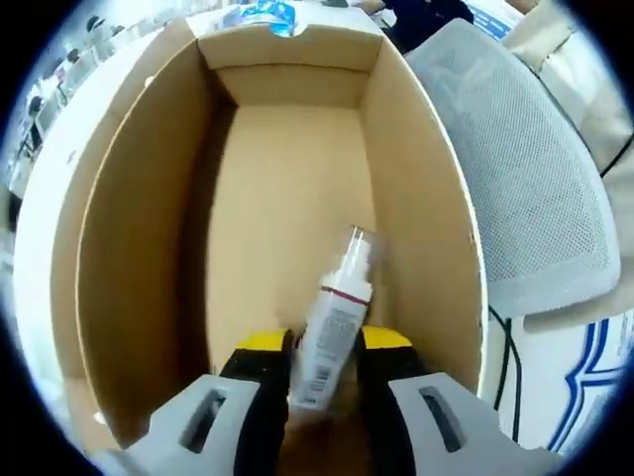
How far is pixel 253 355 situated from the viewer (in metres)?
0.076

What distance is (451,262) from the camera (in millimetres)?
75

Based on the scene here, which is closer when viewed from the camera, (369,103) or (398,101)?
(398,101)

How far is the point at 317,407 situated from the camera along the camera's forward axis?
84mm

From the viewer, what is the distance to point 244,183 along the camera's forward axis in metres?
0.148

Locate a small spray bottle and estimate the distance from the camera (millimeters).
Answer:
[332, 323], 100 millimeters

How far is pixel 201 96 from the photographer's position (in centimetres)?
12.5

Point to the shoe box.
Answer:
[129,248]

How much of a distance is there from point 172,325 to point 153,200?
0.080 meters

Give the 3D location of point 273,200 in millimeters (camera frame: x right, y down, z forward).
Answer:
(-37, -25, 147)

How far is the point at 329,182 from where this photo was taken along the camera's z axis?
0.517 ft

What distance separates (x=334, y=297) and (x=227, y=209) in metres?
0.098

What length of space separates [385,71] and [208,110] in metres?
0.154

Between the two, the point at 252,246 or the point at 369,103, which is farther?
the point at 369,103

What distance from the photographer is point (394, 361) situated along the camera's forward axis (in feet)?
0.231

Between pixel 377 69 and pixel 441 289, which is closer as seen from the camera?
pixel 441 289

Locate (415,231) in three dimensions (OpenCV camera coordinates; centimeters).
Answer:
(4.8, -0.2, 10.3)

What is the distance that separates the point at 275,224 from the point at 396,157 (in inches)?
3.64

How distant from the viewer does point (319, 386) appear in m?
0.087
